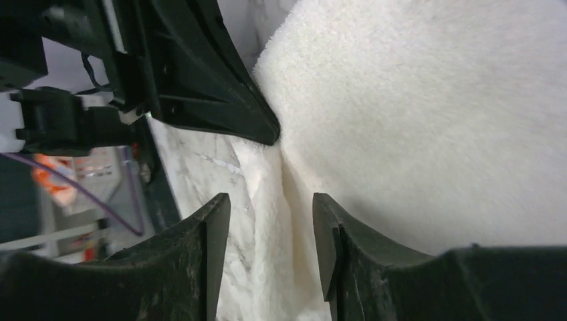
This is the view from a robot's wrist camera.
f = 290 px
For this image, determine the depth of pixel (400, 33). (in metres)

0.125

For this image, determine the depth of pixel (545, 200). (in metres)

0.104

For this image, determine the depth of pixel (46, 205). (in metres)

1.872

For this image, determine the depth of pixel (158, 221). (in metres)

0.453

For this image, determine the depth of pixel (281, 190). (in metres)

0.192

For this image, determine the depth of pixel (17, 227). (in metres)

1.788

